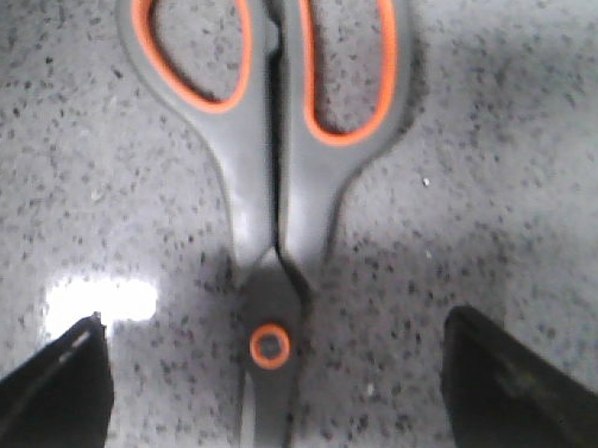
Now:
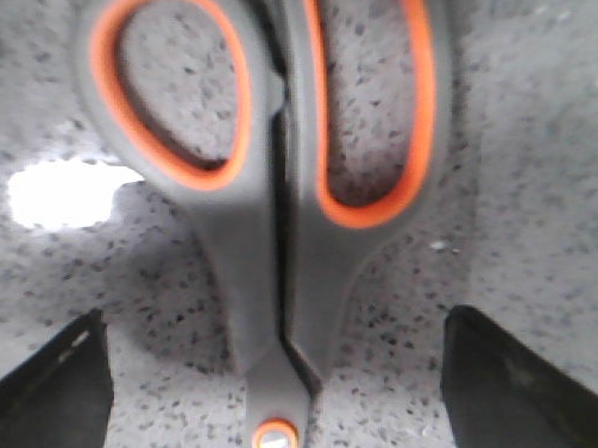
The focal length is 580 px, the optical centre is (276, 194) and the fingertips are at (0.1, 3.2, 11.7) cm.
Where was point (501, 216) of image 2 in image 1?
[462, 152]
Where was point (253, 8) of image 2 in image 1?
out of view
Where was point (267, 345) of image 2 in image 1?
[264, 249]
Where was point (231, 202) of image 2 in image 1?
[235, 123]
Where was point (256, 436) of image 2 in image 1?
[253, 341]
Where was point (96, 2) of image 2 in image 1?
out of view
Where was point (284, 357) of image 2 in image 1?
[279, 265]
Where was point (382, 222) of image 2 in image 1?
[359, 140]
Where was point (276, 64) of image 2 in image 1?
[273, 18]
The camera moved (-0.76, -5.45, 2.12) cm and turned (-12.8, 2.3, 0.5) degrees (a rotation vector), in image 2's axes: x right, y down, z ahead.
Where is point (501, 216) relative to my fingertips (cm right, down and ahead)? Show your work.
Match in image 1: (462, 152)
Lens distortion: small
With the camera's turn undone = (462, 152) rotated by (12.8, -2.3, -0.5) degrees = (443, 17)
Disparity in y = 17 − 216 = -199 px
Pixels from centre = 17 − 194 = -177 px
Depth = (focal length × move down − pixels from centre × move ahead) ÷ disparity = (580 × (-5.45) − (-177) × 2.12) ÷ (-199) = (-3161 − (-375.24)) ÷ (-199) = -2785.76 ÷ (-199) = 14.0 cm
Right of the camera = (x − centre x) × depth ÷ focal length = (501 − 276) × 14.0 ÷ 580 = 5.4 cm
Down from the camera = (y − centre y) × depth ÷ focal length = (216 − 194) × 14.0 ÷ 580 = 0.5 cm
From the fingertips = (right, down, depth) − fingertips = (5.4, 0.5, 14.0) − (0.1, 3.2, 11.7) = (5.3, -2.7, 2.3) cm
If I closed now, would that point be between the fingertips? no
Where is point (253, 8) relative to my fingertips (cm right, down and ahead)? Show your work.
Match in image 1: out of view, so can't triangulate
Depth ≈ 12.4 cm
Right of the camera = (x − centre x) × depth ÷ focal length = (253 − 276) × 12.4 ÷ 580 = -0.5 cm
Down from the camera = (y − centre y) × depth ÷ focal length = (8 − 194) × 12.4 ÷ 580 = -4.0 cm
From the fingertips = (right, down, depth) − fingertips = (-0.5, -4.0, 12.4) − (0.1, 3.2, 11.7) = (-0.6, -7.2, 0.7) cm
If I closed now, would that point be between the fingertips? no
